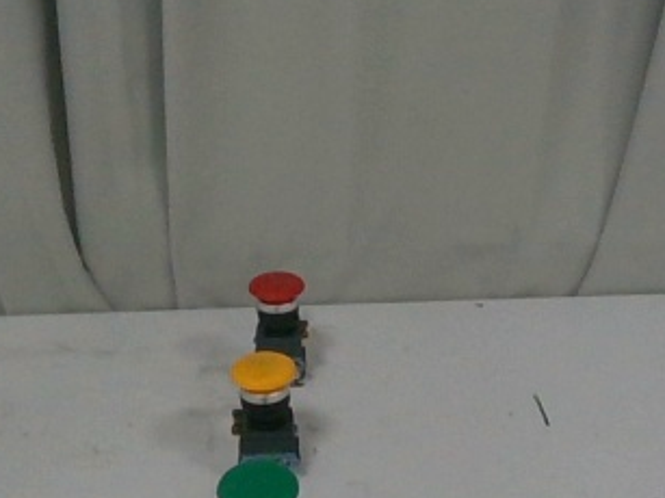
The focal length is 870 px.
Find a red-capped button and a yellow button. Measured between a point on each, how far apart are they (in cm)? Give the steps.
Red-capped button: at (278, 286), depth ≈ 58.3 cm
Yellow button: at (258, 373), depth ≈ 48.6 cm
Difference across the image ≈ 5.7 cm
Depth difference = 58.3 − 48.6 = 9.7 cm
Straight-line distance = √(difference across the image² + depth difference²) = √(5.7² + 9.7²) = 11.3 cm
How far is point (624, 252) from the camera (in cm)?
68.2
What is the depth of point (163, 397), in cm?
60.2
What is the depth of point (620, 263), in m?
0.690
